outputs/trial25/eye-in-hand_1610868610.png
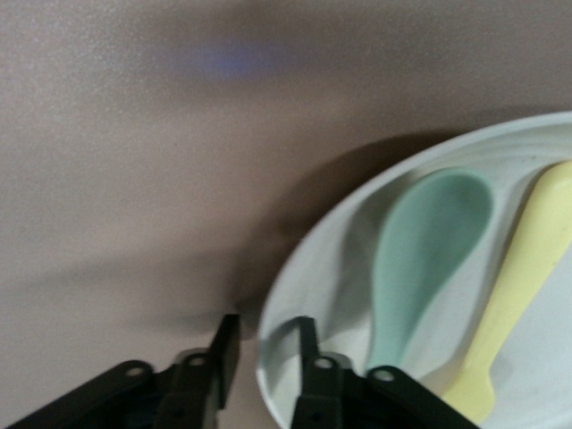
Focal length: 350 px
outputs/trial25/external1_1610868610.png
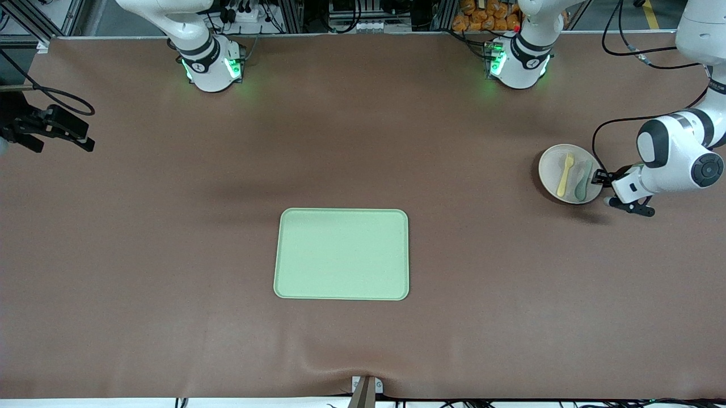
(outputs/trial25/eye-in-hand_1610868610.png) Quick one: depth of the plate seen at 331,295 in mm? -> 145
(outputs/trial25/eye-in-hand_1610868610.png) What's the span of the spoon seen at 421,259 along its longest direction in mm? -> 73
